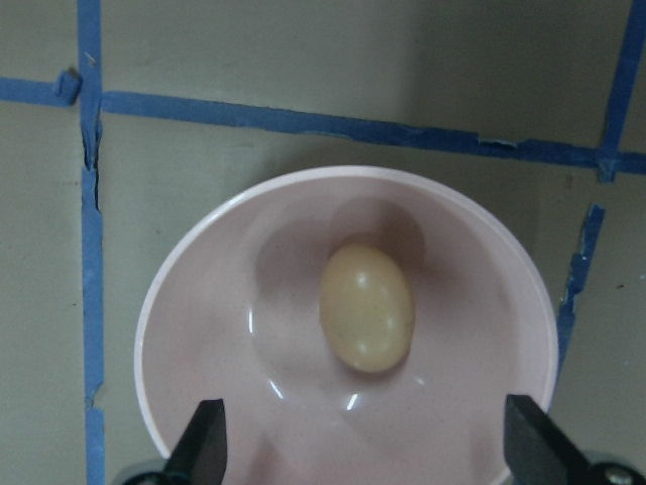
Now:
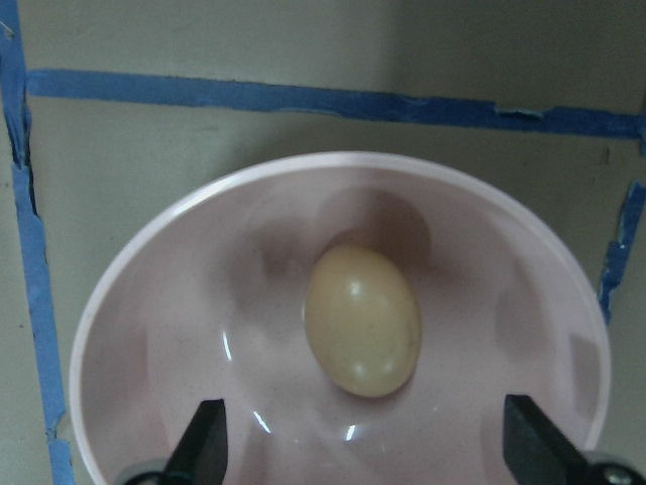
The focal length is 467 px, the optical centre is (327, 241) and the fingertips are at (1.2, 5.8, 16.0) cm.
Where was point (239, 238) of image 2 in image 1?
[266, 235]
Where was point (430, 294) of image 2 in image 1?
[422, 291]
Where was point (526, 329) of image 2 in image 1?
[498, 323]
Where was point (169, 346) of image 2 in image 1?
[204, 323]
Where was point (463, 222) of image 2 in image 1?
[450, 231]
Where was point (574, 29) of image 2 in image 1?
[547, 74]
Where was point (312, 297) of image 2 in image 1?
[325, 285]
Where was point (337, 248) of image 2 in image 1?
[347, 246]
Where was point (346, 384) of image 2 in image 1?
[350, 360]
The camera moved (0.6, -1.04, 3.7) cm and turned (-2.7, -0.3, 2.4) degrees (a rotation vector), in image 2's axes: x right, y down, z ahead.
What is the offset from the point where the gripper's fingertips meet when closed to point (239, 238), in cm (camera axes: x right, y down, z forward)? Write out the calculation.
In image 1: (266, 235)
Lens distortion: small
Without the rotation = (266, 235) rotated by (2.7, 0.3, -2.4) degrees = (268, 215)
Disparity in x = 268 − 239 = 29 px
Pixels from centre = 268 − 327 = -59 px
Depth = (focal length × move right − pixels from centre × move ahead) ÷ disparity = (467 × 0.6 − (-59) × 3.7) ÷ 29 = (280.2 − (-218.3)) ÷ 29 = 498.5 ÷ 29 = 17.2 cm
Right of the camera = (x − centre x) × depth ÷ focal length = (239 − 327) × 17.2 ÷ 467 = -3.2 cm
Down from the camera = (y − centre y) × depth ÷ focal length = (238 − 241) × 17.2 ÷ 467 = -0.1 cm
From the fingertips = (right, down, depth) − fingertips = (-3.2, -0.1, 17.2) − (1.2, 5.8, 16.0) = (-4.4, -5.9, 1.2) cm
Between the fingers? no
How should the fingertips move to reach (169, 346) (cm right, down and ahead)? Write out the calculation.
In image 1: (204, 323)
Lens distortion: small
Without the rotation = (204, 323) rotated by (2.7, 0.3, -2.4) degrees = (211, 305)
Disparity in x = 211 − 169 = 42 px
Pixels from centre = 211 − 327 = -116 px
Depth = (focal length × move right − pixels from centre × move ahead) ÷ disparity = (467 × 0.6 − (-116) × 3.7) ÷ 42 = (280.2 − (-429.2)) ÷ 42 = 709.4 ÷ 42 = 16.9 cm
Right of the camera = (x − centre x) × depth ÷ focal length = (169 − 327) × 16.9 ÷ 467 = -5.7 cm
Down from the camera = (y − centre y) × depth ÷ focal length = (346 − 241) × 16.9 ÷ 467 = 3.8 cm
From the fingertips = (right, down, depth) − fingertips = (-5.7, 3.8, 16.9) − (1.2, 5.8, 16.0) = (-6.9, -2.0, 0.9) cm
Between the fingers? no
